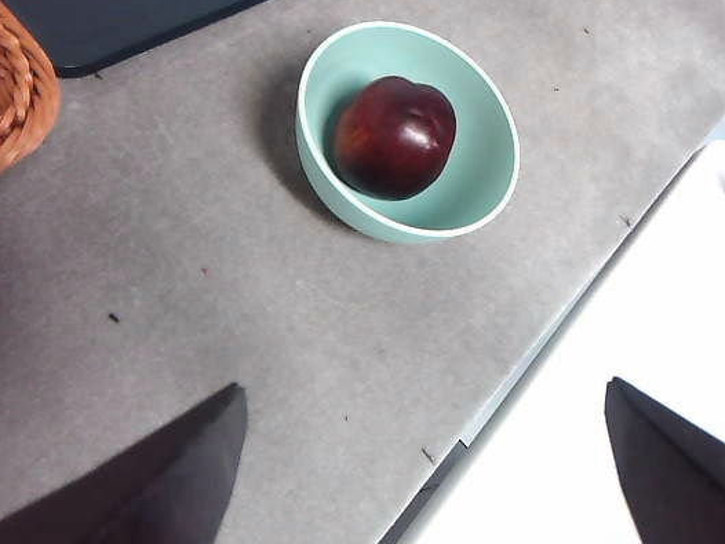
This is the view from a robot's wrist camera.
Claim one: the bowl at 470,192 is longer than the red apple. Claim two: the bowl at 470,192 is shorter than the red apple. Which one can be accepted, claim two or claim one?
claim one

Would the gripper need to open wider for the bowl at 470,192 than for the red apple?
yes

